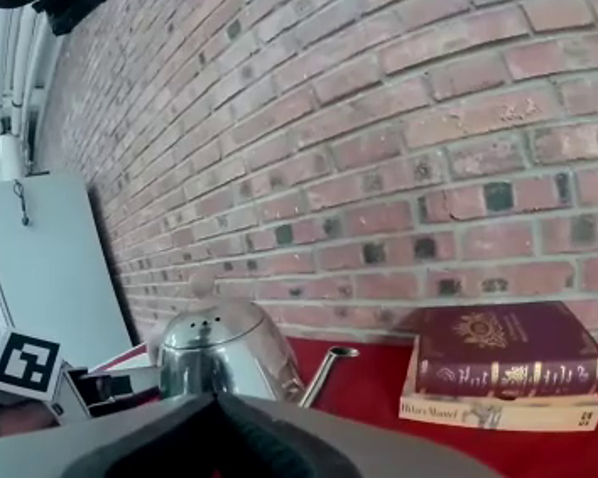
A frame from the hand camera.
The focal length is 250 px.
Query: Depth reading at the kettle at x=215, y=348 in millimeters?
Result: I'd say 172 millimeters.
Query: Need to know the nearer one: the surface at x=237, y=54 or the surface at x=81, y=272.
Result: It looks like the surface at x=237, y=54 is nearer.
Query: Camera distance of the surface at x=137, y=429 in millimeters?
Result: Its depth is about 56 millimeters.
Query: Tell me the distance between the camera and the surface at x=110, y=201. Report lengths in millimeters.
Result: The surface at x=110, y=201 sits about 926 millimeters away.
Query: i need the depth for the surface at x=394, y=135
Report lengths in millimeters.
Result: The surface at x=394, y=135 sits about 400 millimeters away.
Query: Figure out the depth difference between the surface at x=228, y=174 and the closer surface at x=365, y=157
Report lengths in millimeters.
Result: Looks like 144 millimeters.
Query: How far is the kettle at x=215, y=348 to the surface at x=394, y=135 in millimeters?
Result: approx 394 millimeters
